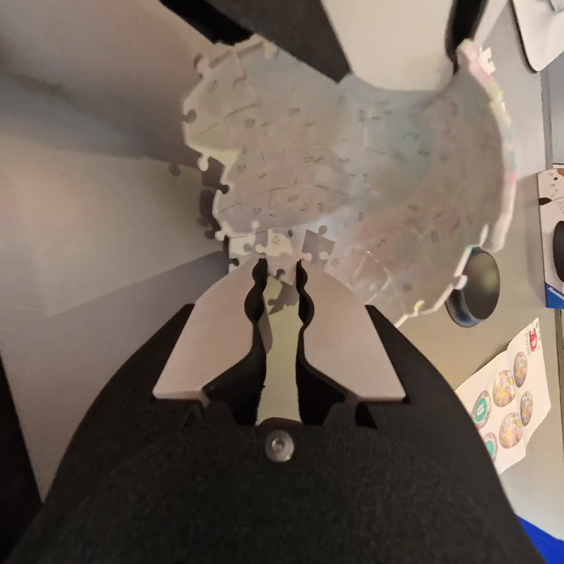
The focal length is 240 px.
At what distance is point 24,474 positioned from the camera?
10.8cm

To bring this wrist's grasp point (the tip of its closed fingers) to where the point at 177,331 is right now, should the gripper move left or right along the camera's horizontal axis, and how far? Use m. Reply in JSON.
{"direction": "left", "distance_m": 0.035}

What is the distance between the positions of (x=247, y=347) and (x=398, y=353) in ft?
0.156

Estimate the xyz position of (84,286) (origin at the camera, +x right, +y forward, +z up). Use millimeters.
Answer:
(-98, 118, -2)

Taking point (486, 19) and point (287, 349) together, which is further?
point (287, 349)

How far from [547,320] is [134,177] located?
531 mm

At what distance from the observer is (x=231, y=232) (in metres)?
0.145

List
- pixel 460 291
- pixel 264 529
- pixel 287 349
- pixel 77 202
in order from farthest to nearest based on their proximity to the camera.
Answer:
pixel 460 291 > pixel 287 349 > pixel 77 202 > pixel 264 529

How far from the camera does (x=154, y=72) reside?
0.424 feet

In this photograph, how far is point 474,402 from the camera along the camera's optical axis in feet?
0.872

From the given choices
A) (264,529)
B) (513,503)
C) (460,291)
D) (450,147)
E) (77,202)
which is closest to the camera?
(264,529)

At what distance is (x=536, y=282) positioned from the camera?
0.329m

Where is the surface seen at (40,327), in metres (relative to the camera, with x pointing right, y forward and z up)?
(-0.113, 0.111, -0.022)

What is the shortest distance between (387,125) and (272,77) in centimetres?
5.4

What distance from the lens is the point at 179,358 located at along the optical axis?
72mm

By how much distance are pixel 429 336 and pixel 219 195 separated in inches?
9.06

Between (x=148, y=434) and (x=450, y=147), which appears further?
(x=450, y=147)

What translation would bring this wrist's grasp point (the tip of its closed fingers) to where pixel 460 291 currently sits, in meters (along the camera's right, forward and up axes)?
(0.178, 0.092, -0.020)

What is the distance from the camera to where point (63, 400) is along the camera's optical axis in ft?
0.375

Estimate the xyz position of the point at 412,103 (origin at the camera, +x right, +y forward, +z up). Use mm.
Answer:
(45, 81, 61)

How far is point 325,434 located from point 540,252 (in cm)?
46.2

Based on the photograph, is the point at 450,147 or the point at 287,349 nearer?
the point at 450,147

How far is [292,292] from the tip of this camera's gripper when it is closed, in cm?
3.2

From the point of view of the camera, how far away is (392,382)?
0.217ft

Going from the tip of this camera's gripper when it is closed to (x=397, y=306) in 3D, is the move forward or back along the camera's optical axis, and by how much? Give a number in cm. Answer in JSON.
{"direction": "back", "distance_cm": 2.5}

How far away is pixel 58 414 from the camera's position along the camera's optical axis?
114 millimetres

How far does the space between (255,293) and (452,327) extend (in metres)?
0.245
